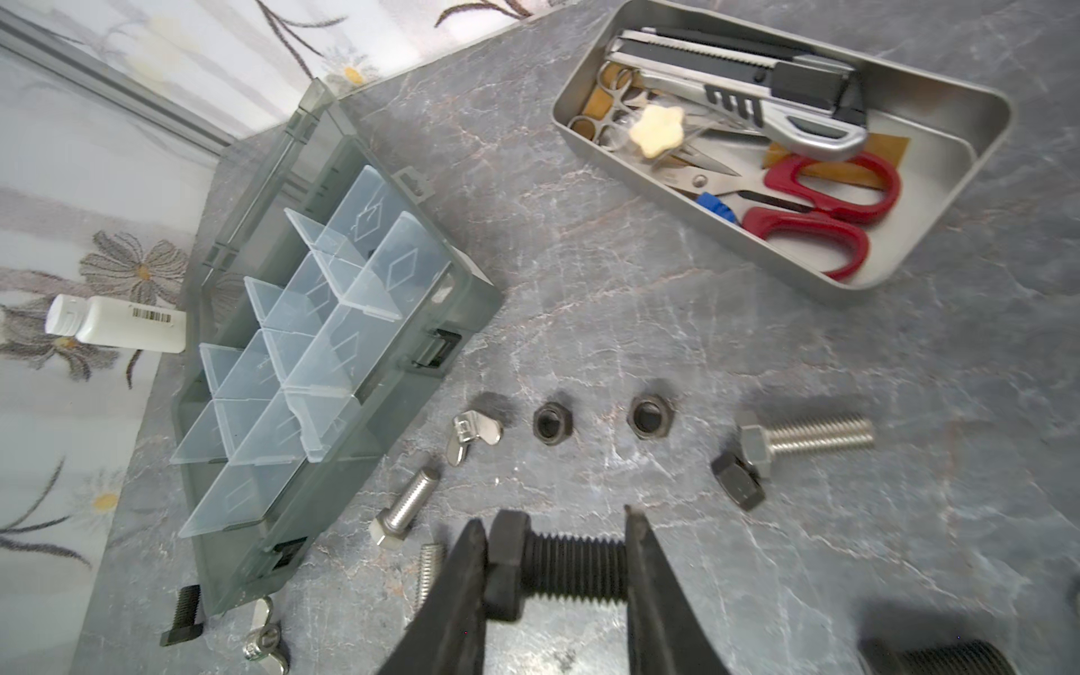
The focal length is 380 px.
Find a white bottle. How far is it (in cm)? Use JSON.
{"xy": [107, 322], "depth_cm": 41.6}
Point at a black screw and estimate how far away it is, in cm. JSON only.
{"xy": [185, 631], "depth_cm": 33.6}
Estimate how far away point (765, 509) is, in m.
0.173
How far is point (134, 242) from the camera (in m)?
0.522
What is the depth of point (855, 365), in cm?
16.9
